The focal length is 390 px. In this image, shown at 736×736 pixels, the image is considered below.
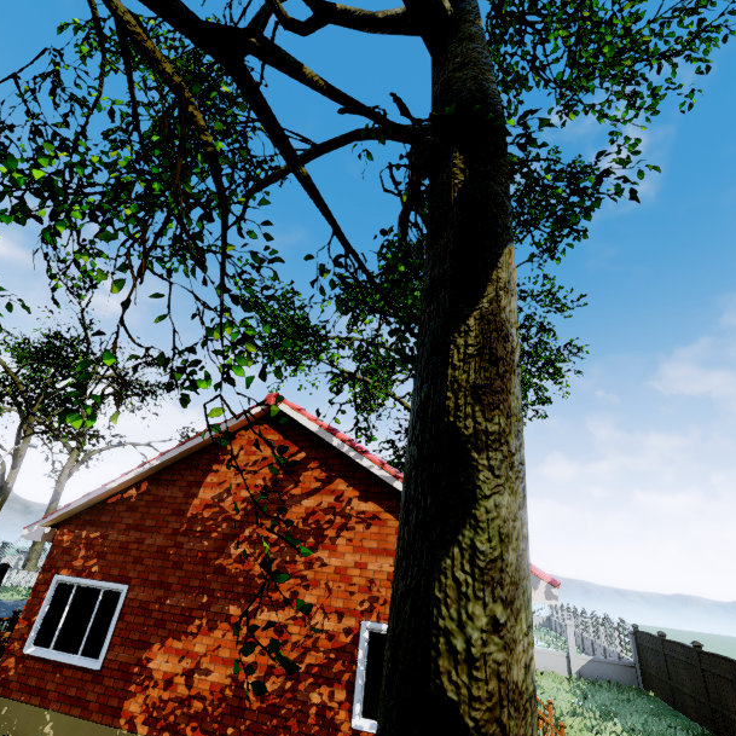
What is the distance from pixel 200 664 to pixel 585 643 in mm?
32233

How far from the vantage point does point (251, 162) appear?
26.5 feet

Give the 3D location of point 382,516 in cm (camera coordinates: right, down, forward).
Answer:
(29, 285, 739)

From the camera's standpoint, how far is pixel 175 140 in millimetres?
7974

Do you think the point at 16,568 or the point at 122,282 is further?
the point at 16,568

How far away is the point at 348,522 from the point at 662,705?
59.8 feet

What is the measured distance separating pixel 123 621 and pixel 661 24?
63.1 ft

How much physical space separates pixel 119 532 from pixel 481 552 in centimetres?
939

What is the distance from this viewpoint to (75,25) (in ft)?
30.3

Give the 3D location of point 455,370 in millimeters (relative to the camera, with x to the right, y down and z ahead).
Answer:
(588, 19, 2589)

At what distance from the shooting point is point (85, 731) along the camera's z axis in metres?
6.98

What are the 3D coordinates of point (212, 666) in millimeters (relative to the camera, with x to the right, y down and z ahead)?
(-2767, 5326, 6944)

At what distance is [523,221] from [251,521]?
7342 millimetres

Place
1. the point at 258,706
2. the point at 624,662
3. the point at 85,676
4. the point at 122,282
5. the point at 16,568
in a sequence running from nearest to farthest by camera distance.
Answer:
the point at 122,282 < the point at 258,706 < the point at 85,676 < the point at 624,662 < the point at 16,568

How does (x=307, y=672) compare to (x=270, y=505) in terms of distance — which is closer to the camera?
(x=307, y=672)

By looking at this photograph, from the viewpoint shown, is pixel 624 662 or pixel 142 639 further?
pixel 624 662

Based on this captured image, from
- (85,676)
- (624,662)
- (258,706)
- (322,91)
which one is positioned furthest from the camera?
(624,662)

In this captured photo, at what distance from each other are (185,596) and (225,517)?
1544 millimetres

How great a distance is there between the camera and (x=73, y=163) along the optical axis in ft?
17.5

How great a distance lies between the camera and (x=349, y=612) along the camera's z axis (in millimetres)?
6785

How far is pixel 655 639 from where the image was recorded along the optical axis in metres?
16.7

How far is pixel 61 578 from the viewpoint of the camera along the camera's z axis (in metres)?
8.49

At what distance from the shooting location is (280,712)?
6.36 meters
